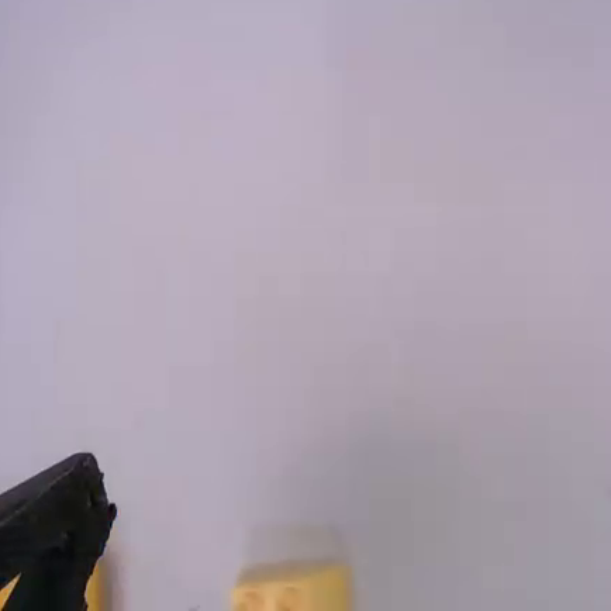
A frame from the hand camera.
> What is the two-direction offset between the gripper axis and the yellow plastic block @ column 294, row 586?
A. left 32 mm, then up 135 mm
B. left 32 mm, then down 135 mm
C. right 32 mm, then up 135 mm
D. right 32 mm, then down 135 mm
B.
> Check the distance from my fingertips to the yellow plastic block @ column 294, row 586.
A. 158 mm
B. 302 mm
A.
